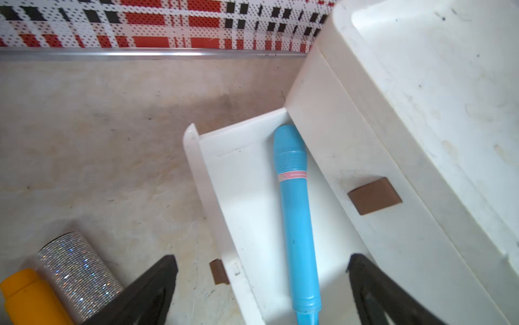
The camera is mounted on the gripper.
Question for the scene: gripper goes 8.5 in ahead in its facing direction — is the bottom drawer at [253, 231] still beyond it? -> no
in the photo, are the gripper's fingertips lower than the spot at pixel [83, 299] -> no
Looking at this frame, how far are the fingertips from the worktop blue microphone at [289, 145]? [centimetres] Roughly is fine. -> roughly 15 cm
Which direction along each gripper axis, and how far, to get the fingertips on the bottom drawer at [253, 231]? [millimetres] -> left by 11 mm / down by 85 mm / forward by 99 mm
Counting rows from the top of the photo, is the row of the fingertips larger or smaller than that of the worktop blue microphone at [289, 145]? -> larger
